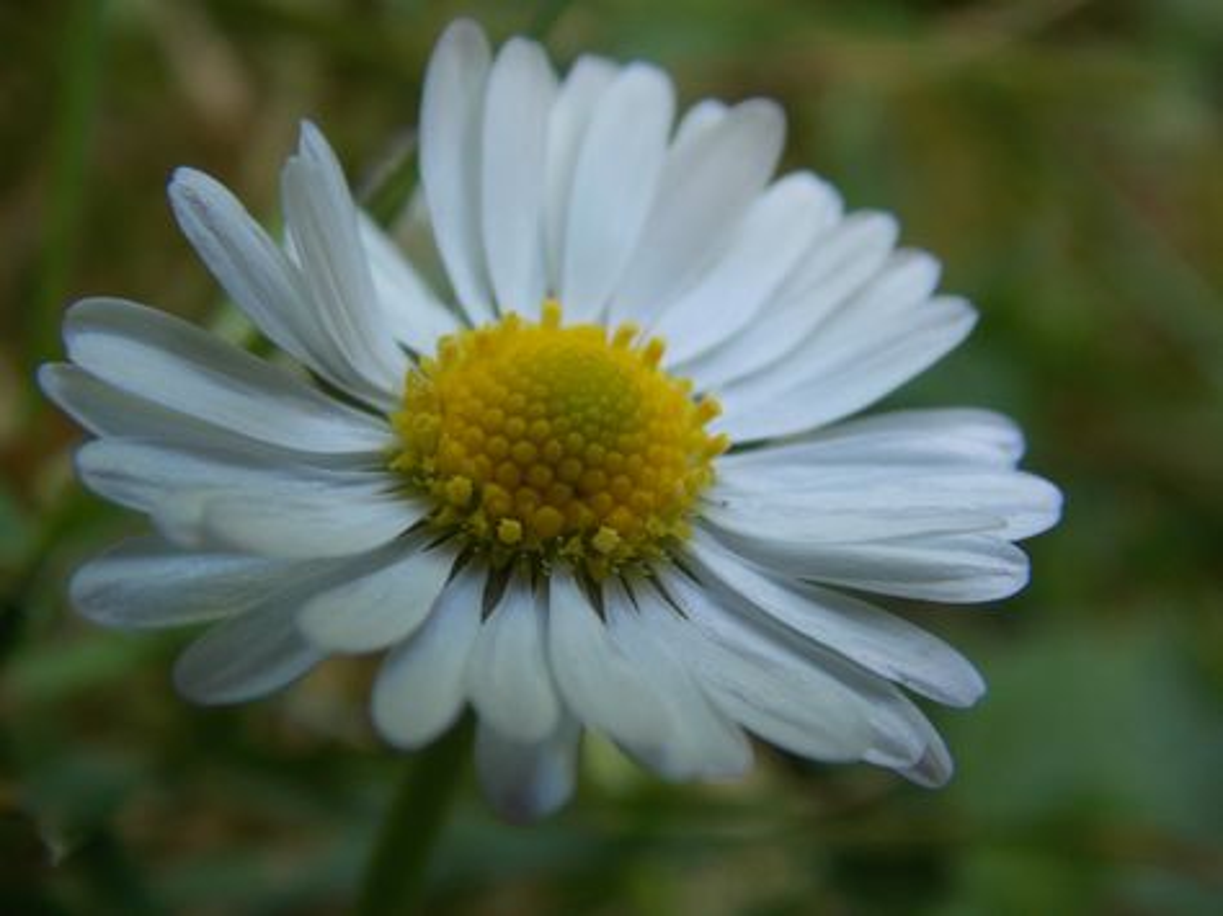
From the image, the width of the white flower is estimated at 2.3 centimeters.
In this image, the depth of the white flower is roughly 6.0 centimeters.
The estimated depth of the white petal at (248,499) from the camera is 5.3 centimeters.
